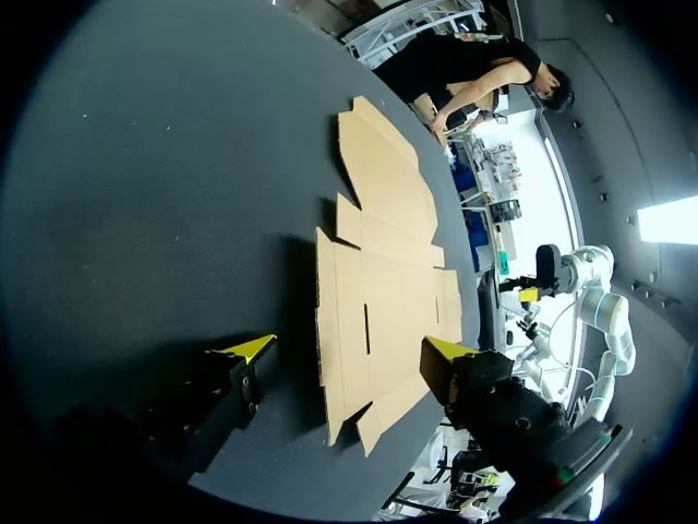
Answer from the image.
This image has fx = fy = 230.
Between the spot at pixel (390,389) and the spot at pixel (353,85), the one that lies farther from the camera is the spot at pixel (353,85).
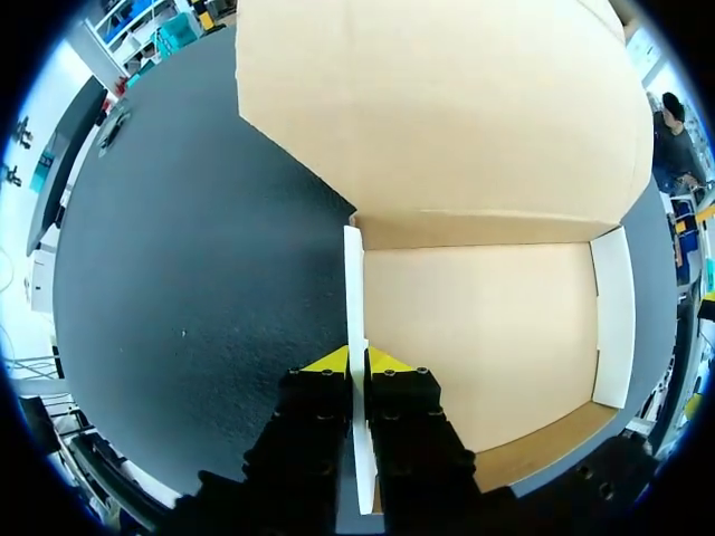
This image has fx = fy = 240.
Between the spot at pixel (329,254) and the thin white side wall at (354,280), the one that lies farther from the camera is the spot at pixel (329,254).
